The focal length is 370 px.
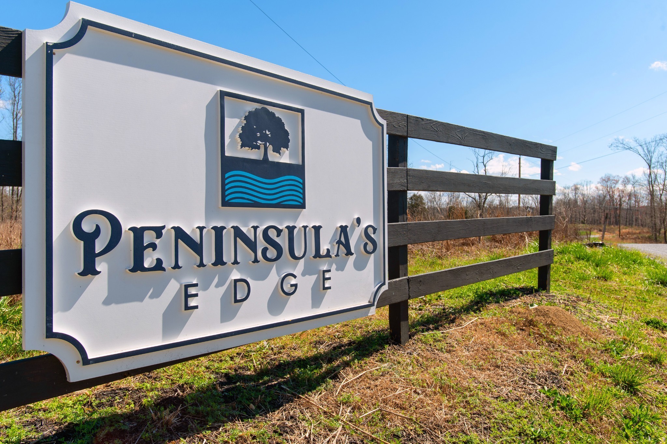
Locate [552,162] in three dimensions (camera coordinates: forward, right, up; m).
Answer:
(5.32, 3.18, 0.86)

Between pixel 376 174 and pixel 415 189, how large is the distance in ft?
2.11

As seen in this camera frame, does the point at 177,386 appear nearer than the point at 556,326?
Yes

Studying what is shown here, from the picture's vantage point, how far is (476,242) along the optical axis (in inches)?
411

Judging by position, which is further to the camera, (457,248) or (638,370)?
(457,248)

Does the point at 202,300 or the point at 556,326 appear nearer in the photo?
the point at 202,300

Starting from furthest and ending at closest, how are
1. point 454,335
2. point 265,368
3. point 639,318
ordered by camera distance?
point 639,318
point 454,335
point 265,368

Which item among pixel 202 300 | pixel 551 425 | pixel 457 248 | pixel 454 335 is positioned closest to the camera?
pixel 202 300

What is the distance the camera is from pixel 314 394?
252 centimetres

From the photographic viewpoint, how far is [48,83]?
1.52m

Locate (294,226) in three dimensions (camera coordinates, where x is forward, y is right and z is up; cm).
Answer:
(233, -25, -3)

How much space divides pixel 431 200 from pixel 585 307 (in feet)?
27.2

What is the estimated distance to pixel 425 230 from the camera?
347 cm

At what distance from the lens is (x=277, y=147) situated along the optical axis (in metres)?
2.23

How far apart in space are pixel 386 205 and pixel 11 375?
243 cm

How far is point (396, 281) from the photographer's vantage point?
318cm

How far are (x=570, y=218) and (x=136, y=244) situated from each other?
1842cm

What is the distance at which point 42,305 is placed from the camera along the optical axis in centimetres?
150

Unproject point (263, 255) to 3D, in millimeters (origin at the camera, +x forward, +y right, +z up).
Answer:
(2172, -411, -200)

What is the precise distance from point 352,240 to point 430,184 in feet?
4.08

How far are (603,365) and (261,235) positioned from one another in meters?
3.08

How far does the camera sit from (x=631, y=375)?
9.41ft

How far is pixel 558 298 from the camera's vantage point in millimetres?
4840
